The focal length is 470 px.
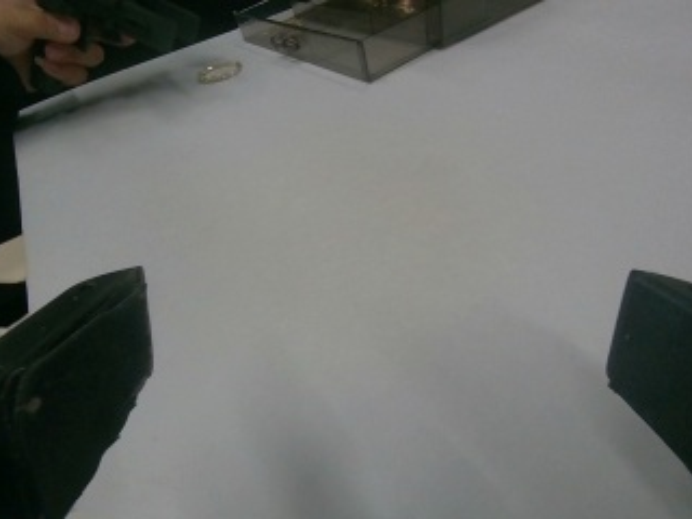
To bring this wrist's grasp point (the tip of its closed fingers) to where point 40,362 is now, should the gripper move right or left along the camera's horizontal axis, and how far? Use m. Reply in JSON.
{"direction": "left", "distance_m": 0.045}

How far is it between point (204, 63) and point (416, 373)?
419 millimetres

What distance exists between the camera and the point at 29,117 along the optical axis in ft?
1.49

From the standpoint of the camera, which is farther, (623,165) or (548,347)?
(623,165)

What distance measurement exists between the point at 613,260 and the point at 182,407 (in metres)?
0.17

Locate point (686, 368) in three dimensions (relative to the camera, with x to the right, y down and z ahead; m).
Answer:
(0.052, 0.017, 0.073)

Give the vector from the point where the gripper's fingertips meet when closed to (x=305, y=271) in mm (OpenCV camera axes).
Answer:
(-23, -1, 99)

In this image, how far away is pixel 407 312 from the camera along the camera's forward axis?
18.4 centimetres

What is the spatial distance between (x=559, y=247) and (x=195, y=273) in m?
0.16

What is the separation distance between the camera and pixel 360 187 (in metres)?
0.25

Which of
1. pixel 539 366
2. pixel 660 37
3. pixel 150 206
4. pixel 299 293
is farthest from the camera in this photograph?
pixel 660 37

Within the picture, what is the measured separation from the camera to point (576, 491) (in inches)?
5.02

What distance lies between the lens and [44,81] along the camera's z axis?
1.314 ft

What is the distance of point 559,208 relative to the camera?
0.694 feet

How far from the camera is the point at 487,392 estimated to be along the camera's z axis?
15.3cm

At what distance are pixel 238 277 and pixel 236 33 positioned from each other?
0.41m

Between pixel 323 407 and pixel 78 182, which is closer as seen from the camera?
pixel 323 407

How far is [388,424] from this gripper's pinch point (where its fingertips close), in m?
0.06

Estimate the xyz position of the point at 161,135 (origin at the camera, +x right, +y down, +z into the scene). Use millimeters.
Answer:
(-142, -95, 355)

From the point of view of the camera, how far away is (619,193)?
21.2 centimetres

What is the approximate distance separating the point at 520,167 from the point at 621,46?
0.519 feet

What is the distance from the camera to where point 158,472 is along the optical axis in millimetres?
153

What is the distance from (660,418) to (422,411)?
82 millimetres

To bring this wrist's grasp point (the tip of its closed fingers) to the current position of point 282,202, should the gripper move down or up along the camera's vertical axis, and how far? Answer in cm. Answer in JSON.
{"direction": "up", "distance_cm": 3.8}

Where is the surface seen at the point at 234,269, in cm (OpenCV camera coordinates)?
(-5.3, 0.5, 22.1)

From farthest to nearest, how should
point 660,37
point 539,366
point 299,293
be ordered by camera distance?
point 660,37 → point 299,293 → point 539,366

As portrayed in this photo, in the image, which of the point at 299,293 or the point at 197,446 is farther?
the point at 299,293
